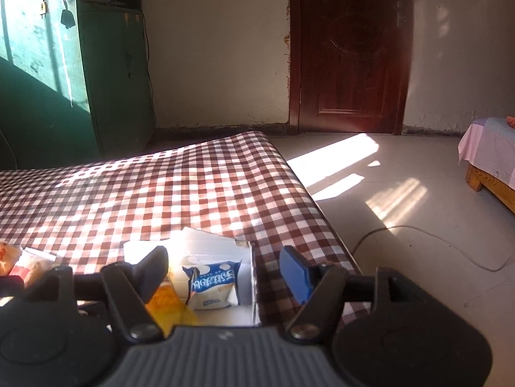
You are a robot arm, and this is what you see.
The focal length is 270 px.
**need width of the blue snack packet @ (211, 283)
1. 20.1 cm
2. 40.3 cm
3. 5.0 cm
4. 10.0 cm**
3. 5.0 cm

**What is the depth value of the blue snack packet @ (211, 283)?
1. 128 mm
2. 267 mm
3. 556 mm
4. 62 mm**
2. 267 mm

